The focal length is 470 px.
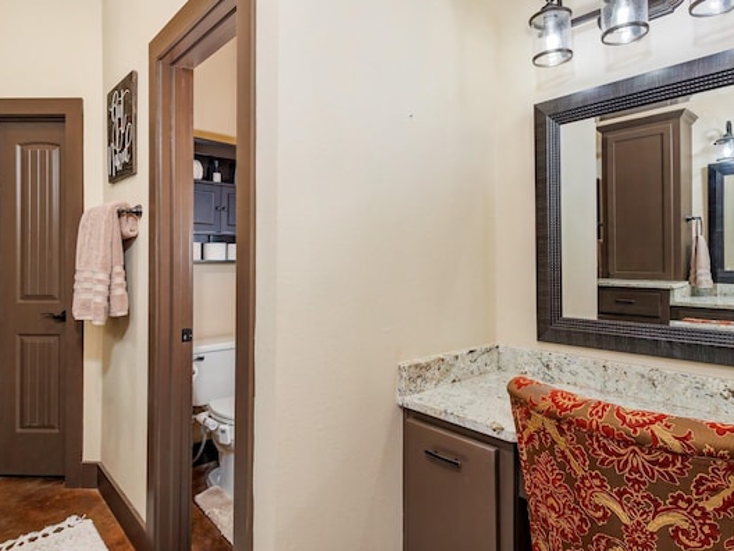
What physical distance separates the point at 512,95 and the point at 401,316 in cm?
95

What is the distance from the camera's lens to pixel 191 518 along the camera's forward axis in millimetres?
2078

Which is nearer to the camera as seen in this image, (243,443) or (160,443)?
(243,443)

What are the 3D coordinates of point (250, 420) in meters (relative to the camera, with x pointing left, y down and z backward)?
(0.31, 0.39, -1.30)

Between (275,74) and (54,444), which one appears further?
(54,444)

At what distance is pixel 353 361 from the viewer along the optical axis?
1.36m

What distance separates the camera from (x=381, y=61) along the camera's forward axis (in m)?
1.39

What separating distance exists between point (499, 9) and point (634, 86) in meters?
0.65

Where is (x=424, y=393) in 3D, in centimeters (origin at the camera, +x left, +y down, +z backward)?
(-19, 37, -149)

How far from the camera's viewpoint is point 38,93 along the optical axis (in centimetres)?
269

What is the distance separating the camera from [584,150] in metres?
1.52

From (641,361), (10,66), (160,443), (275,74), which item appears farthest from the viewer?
(10,66)

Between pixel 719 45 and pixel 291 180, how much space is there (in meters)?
1.22

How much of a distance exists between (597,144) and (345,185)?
86cm

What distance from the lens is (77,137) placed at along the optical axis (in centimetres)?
266

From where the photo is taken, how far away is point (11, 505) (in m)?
2.50

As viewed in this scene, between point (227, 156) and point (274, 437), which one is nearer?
point (274, 437)

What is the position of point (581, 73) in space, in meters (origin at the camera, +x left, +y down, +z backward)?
(-0.72, -0.68, -1.51)

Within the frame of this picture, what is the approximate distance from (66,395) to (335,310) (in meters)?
2.21

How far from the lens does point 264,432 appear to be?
125cm

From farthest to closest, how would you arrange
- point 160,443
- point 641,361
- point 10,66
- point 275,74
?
point 10,66, point 160,443, point 641,361, point 275,74

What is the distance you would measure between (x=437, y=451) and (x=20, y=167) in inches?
112

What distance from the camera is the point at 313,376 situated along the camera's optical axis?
1.27m
